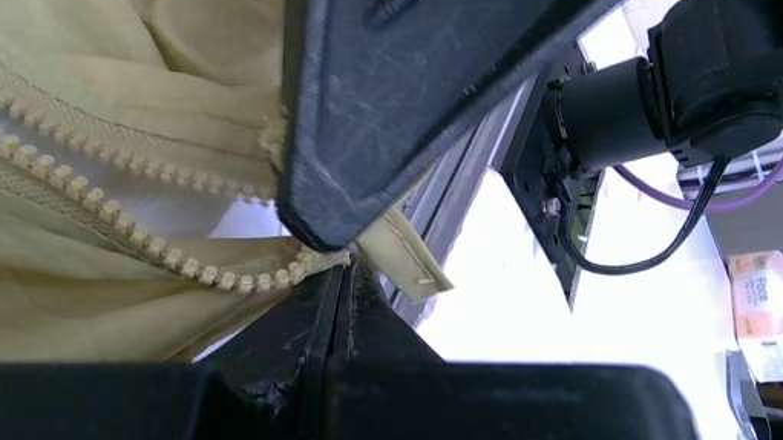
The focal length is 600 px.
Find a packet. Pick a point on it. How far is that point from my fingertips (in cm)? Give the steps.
Where the fingertips would meet: pixel (343, 270), depth ≈ 14.9 cm
Packet: pixel (766, 313), depth ≈ 73.0 cm
Ahead = object depth - fingertip depth = 73.0 - 14.9 = 58.1 cm
Right of the fingertips ≈ 49.5 cm
Down from the fingertips ≈ 11.9 cm
Distance = sqrt(ahead^2 + right^2 + down^2) = sqrt(58.1^2 + 49.5^2 + 11.9^2) = 77.2 cm
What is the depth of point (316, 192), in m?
0.091
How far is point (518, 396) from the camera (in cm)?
3.3
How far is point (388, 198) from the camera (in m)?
0.095
